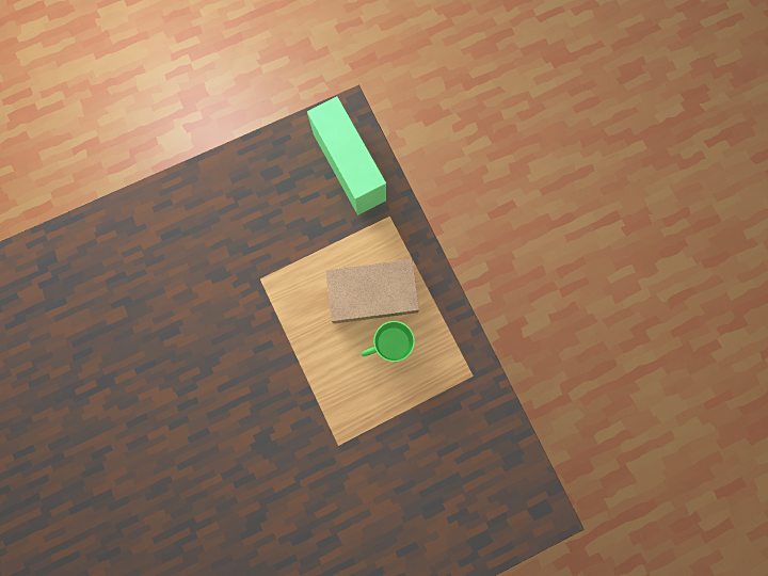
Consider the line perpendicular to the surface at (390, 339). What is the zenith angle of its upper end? approximately 0°
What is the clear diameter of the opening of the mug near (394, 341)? approximately 2.9 inches
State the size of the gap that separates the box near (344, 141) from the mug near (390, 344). approximately 9.5 inches
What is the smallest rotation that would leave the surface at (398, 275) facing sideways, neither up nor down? approximately 90°
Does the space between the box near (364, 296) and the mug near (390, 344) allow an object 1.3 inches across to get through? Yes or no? no
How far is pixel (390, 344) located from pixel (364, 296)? approximately 4.5 inches
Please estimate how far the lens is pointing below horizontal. approximately 80°
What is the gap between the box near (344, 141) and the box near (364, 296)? approximately 4.7 inches
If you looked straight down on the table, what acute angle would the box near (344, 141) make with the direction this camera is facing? approximately 28°
